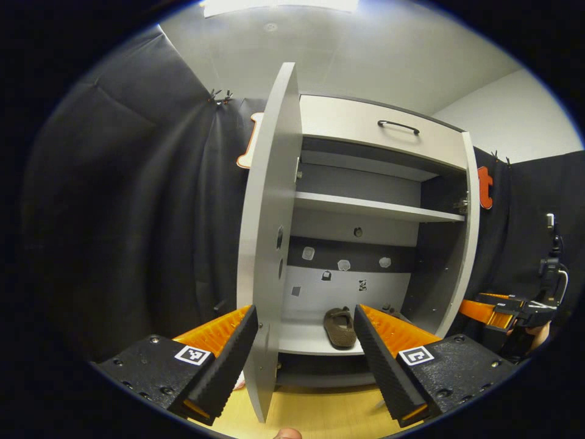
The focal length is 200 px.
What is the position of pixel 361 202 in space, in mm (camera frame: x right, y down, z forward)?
(160, -46, 430)

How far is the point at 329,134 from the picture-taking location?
41.1 cm

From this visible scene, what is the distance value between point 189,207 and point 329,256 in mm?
606

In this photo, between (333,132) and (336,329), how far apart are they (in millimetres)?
603

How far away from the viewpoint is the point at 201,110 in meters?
0.670

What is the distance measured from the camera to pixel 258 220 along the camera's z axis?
162mm

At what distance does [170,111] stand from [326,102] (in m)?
0.524

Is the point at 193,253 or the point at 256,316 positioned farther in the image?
the point at 193,253

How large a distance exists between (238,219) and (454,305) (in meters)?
0.808

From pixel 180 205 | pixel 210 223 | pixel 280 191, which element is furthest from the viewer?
pixel 210 223

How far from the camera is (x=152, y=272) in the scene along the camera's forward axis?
49.7 centimetres

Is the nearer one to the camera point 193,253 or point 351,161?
point 351,161

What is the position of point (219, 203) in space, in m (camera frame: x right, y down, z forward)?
(-0.314, -0.078, 0.794)

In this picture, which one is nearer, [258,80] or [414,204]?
[414,204]

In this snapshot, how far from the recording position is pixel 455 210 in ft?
1.430

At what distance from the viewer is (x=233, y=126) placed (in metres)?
0.808

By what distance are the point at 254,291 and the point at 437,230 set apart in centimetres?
64.9

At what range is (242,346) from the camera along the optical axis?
0.095m

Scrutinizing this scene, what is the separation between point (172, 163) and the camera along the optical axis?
1.894 ft

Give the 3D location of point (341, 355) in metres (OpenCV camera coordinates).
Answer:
(0.129, 0.435, 0.411)

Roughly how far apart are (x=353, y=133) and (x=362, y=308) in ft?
1.403

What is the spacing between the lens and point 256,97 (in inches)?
32.85

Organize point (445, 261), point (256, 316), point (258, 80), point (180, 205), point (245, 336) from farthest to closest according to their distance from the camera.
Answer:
1. point (258, 80)
2. point (180, 205)
3. point (445, 261)
4. point (256, 316)
5. point (245, 336)
